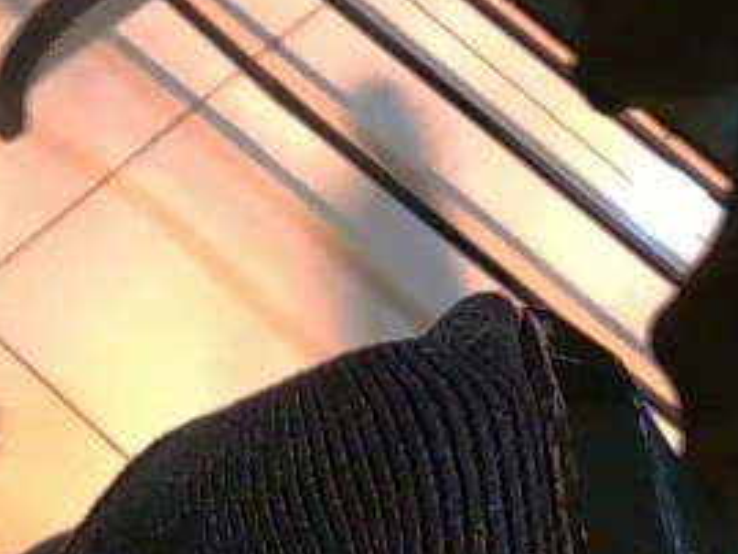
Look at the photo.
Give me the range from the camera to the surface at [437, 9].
about 1131 mm
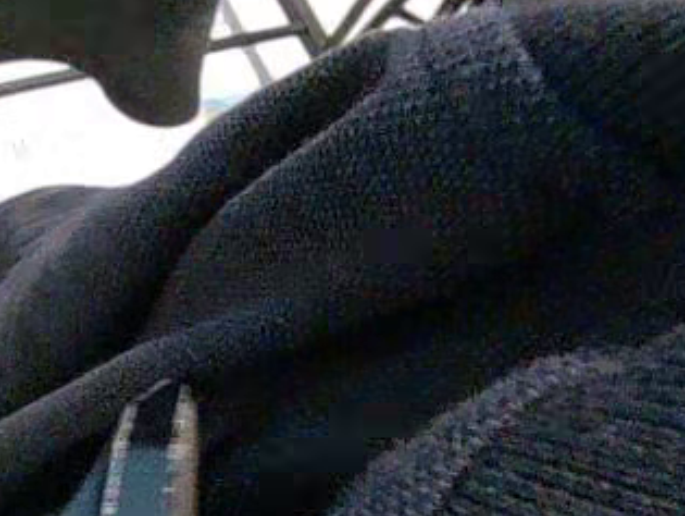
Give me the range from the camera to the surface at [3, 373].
about 138 mm
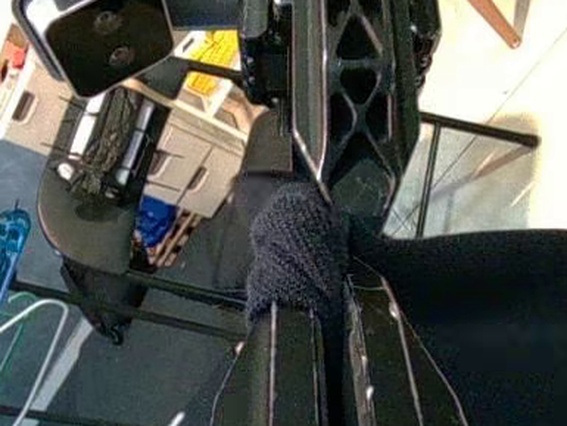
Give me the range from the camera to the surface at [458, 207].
about 1136 mm
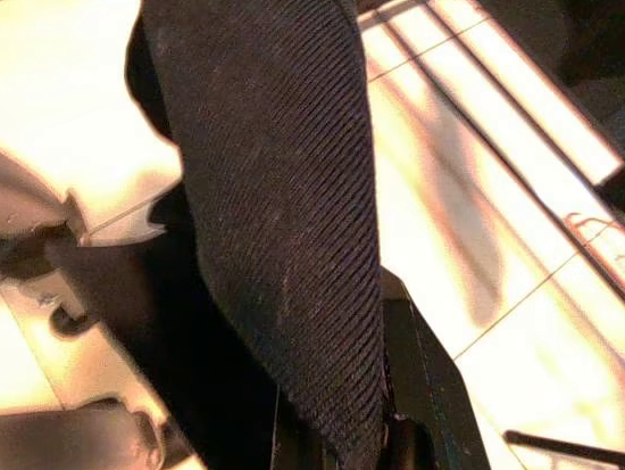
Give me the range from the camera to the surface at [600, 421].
about 846 mm
